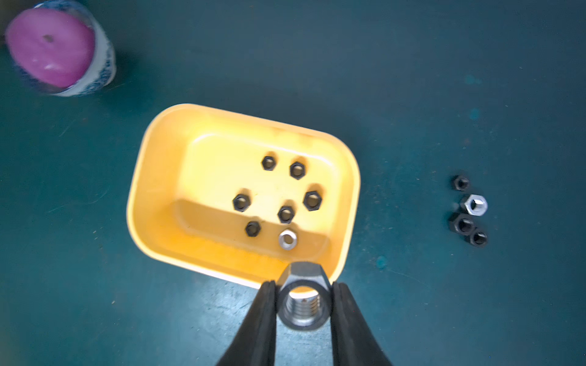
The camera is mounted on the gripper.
For the shallow yellow plastic storage box located at (204, 148), the stationary target, which direction must the silver nut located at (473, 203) be moved horizontally in the image?
Answer:
Left.
in the photo, does the silver nut have to go down or up to get to the shallow yellow plastic storage box located at (204, 148)?
Answer:
Up.
